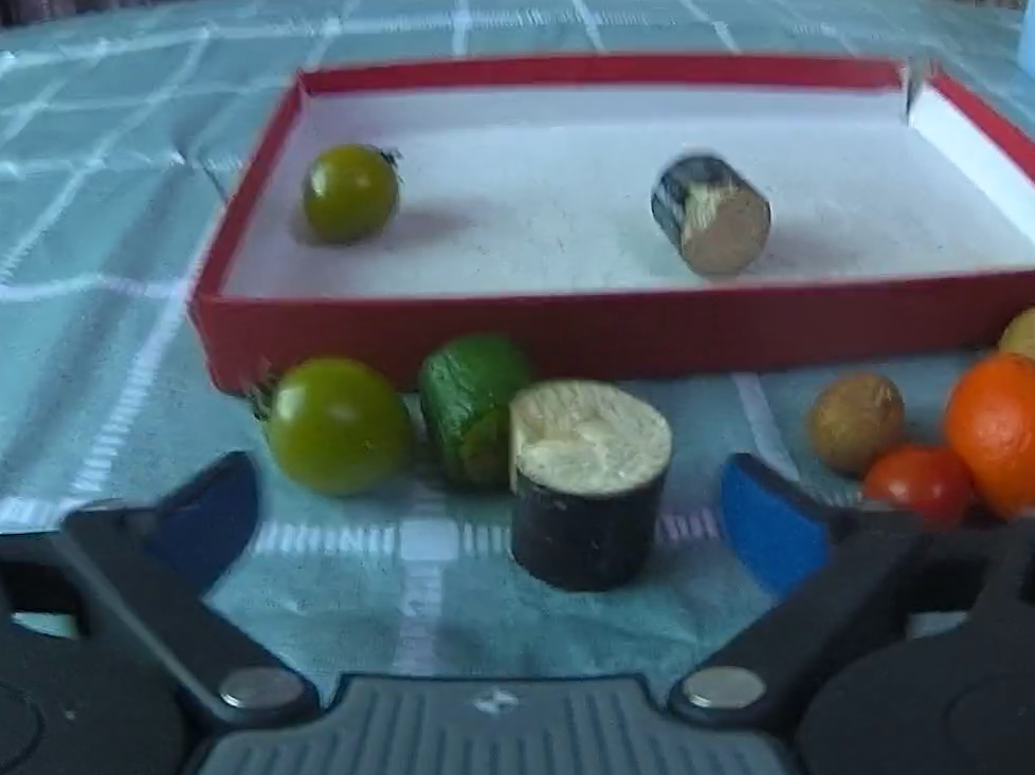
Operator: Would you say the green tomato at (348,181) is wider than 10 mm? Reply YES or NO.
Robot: YES
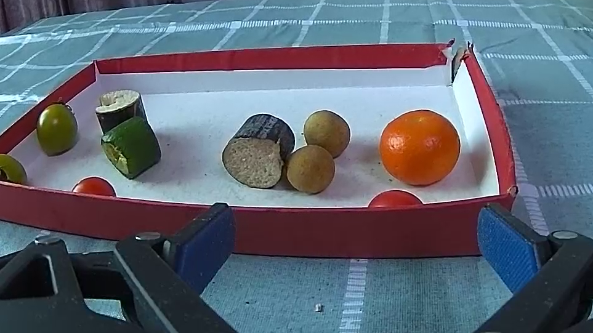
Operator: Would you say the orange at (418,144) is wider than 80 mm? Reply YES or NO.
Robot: NO
